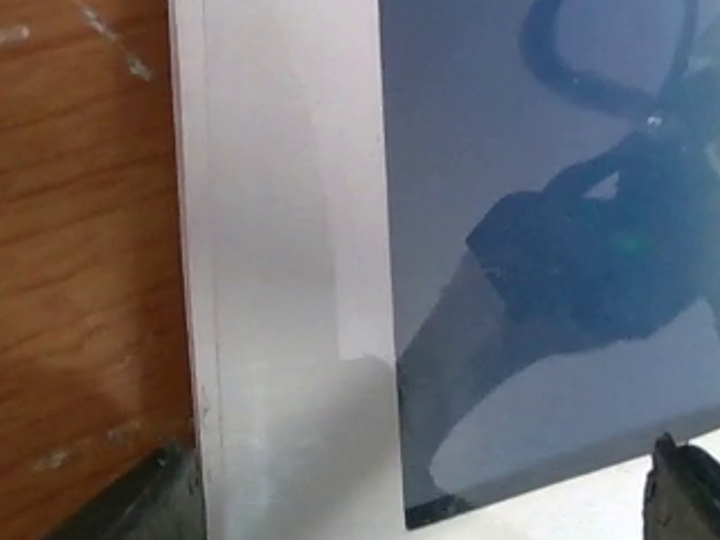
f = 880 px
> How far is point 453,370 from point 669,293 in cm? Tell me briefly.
Going straight from point 453,370 to point 669,293 covers 4.4 centimeters.
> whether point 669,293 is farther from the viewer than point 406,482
yes
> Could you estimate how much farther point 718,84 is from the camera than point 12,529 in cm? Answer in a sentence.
Point 718,84 is farther from the camera than point 12,529 by 4.7 centimeters.
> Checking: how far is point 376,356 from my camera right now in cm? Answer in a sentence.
The estimated depth of point 376,356 from the camera is 11.5 centimeters.
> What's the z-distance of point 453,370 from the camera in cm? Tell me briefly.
The distance between the lens and point 453,370 is 12.1 centimeters.
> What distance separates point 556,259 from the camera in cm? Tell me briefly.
The scene depth at point 556,259 is 12.9 centimeters.
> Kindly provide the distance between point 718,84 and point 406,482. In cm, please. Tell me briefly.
Going straight from point 718,84 to point 406,482 covers 8.4 centimeters.
